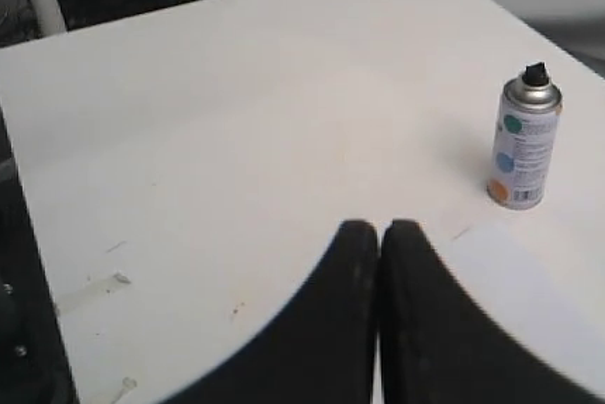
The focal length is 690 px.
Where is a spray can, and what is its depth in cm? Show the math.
Pixel: (525, 142)
Endpoints: (514, 209), (537, 62)
Apparent span = √((537 − 514)² + (209 − 62)²) = 149 px
Real span ≈ 16.4 cm
Depth = focal length × real span / apparent span = 690 × 16.4 / 149 = 75.9 cm
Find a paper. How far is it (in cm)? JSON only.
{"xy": [539, 331], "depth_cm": 63.1}
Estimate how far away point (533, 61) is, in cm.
99.2
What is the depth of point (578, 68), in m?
0.967
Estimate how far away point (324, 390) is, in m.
0.065
